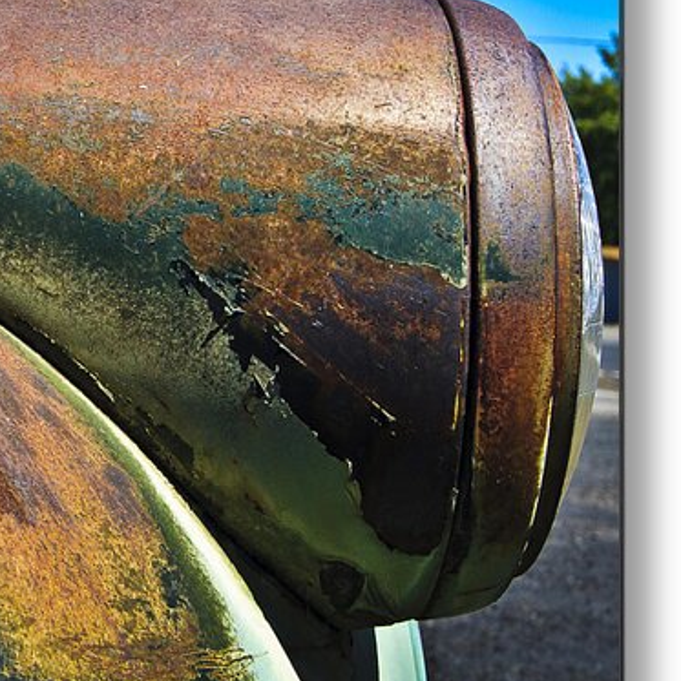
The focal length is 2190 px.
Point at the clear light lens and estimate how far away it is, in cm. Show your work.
Location: (588, 305)
Edge pixels: (566, 488), (574, 126)
Apparent span = √((574 − 566)² + (488 − 126)²) = 362 px
Actual span ≈ 15.5 cm
Distance = focal length × actual span / apparent span = 2190 × 15.5 / 362 = 93.8 cm
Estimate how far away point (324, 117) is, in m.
0.929
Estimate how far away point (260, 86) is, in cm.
93.7
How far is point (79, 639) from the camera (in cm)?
89.8
